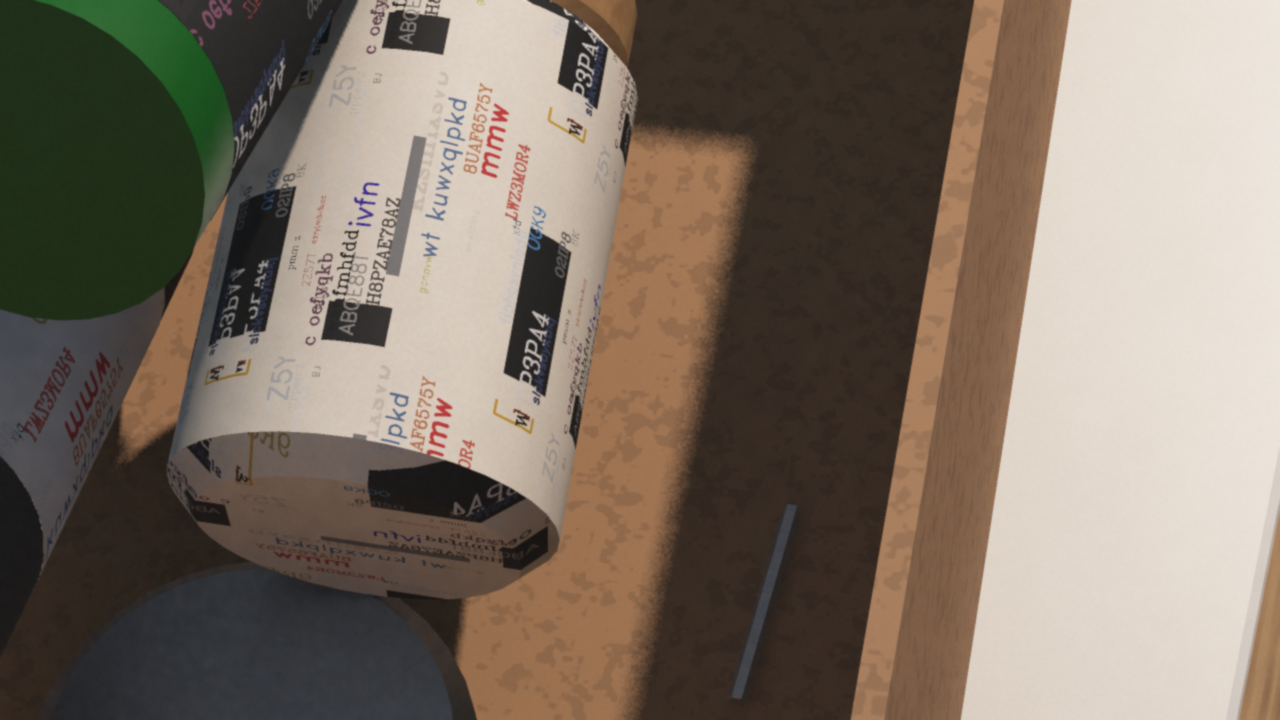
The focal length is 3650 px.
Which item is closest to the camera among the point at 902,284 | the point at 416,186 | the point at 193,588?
the point at 416,186

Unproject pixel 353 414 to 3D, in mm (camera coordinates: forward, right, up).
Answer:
(635, -50, -9)

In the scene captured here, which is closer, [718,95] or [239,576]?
[239,576]

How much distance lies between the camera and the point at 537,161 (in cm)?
66.3

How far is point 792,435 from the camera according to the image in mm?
748

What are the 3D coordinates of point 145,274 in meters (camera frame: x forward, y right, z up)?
(0.581, -0.079, 0.014)

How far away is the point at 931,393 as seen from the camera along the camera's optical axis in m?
0.554

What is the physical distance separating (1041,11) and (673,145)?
0.115 metres

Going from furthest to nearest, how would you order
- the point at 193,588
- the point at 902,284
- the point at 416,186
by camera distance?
the point at 902,284 → the point at 193,588 → the point at 416,186

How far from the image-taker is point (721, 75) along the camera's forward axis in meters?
0.799

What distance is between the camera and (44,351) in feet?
2.202

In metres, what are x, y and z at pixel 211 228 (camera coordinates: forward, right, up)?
(0.786, -0.092, 0.028)

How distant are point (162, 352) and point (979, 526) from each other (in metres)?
0.183

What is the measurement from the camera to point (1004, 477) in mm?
743

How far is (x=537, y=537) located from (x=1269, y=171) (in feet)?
0.682

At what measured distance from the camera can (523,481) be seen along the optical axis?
0.648 m

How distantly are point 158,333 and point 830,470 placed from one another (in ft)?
0.480

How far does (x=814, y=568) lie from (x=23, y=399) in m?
0.166

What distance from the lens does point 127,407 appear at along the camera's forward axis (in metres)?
0.763

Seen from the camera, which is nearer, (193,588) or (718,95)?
(193,588)

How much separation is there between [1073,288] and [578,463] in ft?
0.365

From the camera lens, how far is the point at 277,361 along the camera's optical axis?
643 mm

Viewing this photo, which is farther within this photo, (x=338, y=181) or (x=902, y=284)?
(x=902, y=284)
